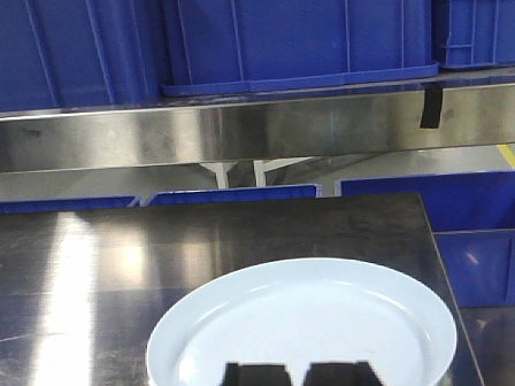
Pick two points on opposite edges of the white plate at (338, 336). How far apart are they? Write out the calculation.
Actual size ≈ 18.3 cm
Edge pixels: (147, 350), (456, 328)
Size in pixels = √((456 - 147)² + (350 - 328)²) = 310 px
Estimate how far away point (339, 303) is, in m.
0.400
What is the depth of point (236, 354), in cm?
35.8
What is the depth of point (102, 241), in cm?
54.1
